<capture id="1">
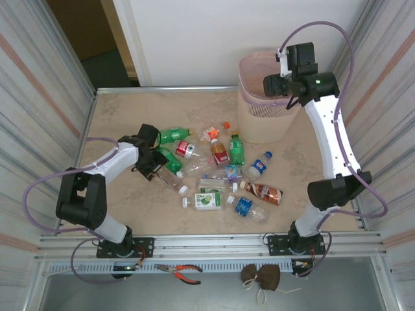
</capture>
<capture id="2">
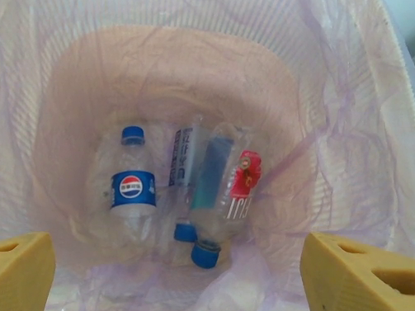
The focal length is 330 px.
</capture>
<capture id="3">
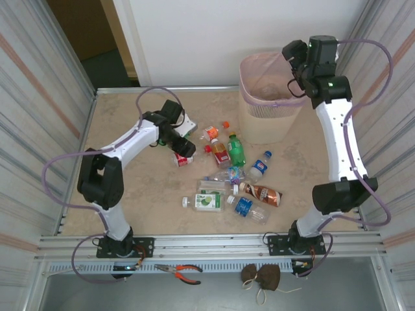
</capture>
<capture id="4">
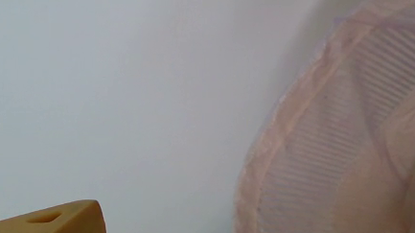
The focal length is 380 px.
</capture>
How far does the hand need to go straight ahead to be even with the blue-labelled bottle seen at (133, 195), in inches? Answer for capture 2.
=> 9.2in.
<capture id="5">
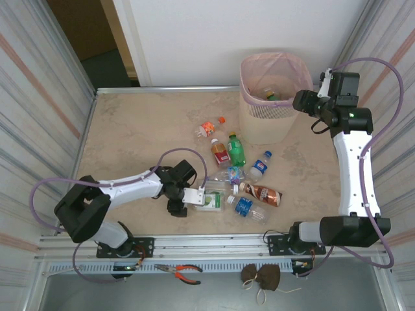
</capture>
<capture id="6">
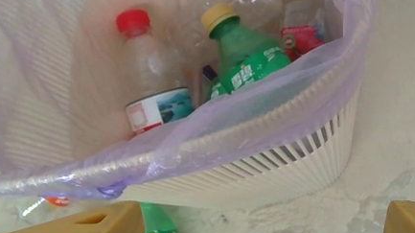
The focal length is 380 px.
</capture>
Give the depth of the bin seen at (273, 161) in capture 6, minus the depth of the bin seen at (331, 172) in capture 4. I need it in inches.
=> -4.4in.
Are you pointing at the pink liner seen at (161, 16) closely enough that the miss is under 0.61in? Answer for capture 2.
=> No.
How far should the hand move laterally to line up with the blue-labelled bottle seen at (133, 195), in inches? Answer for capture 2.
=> 2.1in left.
